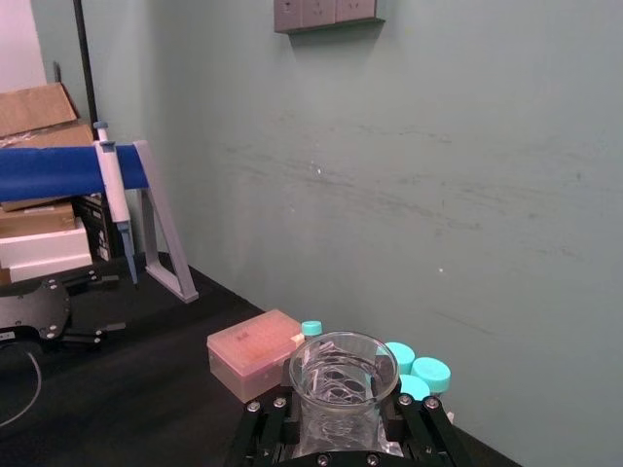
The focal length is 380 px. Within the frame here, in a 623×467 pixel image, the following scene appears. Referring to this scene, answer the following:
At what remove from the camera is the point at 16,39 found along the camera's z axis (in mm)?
2168

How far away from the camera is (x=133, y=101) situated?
1492mm

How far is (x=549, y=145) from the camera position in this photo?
0.56 m

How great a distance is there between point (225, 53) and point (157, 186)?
0.57 m

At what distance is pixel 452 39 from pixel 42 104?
1.64 meters

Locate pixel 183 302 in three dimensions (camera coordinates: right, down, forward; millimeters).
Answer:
(-224, 120, 675)

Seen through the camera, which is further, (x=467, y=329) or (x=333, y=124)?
(x=333, y=124)

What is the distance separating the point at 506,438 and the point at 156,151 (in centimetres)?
139.5

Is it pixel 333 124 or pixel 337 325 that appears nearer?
pixel 333 124

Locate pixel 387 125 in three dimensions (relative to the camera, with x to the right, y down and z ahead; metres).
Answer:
(0.148, -0.209, 0.733)

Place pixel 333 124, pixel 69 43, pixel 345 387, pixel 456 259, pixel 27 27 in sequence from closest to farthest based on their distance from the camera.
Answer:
pixel 345 387 < pixel 456 259 < pixel 333 124 < pixel 69 43 < pixel 27 27

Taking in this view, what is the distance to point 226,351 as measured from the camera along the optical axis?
18.44 inches

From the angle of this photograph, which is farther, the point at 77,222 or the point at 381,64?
the point at 77,222

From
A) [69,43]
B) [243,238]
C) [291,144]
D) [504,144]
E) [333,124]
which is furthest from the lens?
[69,43]

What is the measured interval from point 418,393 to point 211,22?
1083 mm

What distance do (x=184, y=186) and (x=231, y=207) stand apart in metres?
0.29

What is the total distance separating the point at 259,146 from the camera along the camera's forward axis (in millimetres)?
1015

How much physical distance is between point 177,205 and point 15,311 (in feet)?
3.50

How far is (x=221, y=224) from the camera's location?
1.23 m

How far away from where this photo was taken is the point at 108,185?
0.56 m

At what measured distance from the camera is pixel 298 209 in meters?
0.96

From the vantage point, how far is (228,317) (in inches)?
25.03

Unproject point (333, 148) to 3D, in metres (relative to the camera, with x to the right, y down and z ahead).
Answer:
(0.050, -0.188, 0.838)
